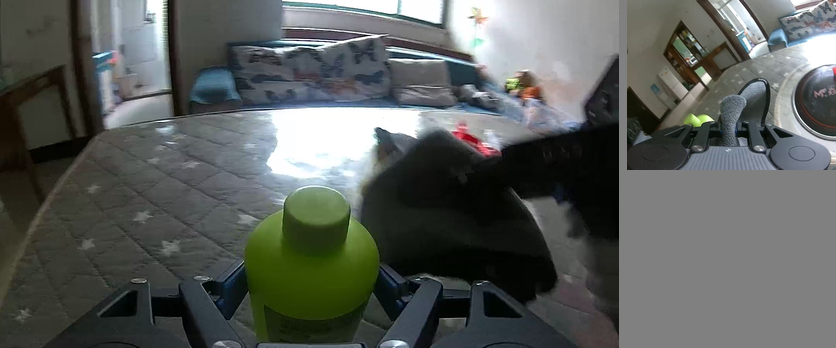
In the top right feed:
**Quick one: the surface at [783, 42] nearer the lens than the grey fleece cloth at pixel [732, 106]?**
no

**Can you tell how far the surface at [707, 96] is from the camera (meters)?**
Its depth is about 0.571 m.

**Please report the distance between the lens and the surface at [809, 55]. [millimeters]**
It's about 315 mm away.

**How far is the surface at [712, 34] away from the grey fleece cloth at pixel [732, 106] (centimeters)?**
About 266.0 cm apart.

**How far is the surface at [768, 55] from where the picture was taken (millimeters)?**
Maybe 526 mm.

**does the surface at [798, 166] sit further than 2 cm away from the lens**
yes

